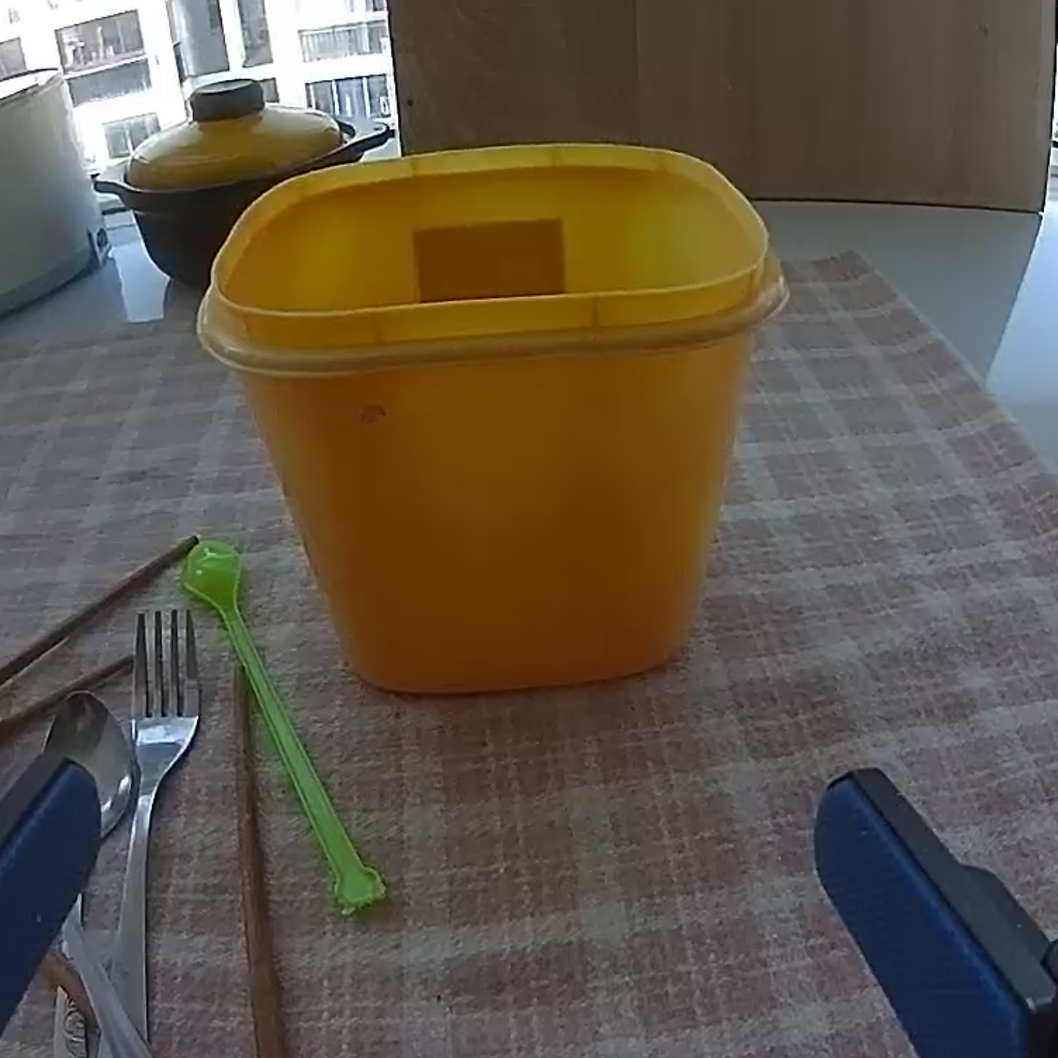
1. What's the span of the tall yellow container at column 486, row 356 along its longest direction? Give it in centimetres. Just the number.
17.3
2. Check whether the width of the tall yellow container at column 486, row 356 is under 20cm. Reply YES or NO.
YES.
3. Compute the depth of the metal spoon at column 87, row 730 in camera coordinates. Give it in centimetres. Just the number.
26.0
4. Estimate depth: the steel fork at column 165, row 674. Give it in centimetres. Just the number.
29.3
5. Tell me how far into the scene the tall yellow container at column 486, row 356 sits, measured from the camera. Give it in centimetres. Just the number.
18.0
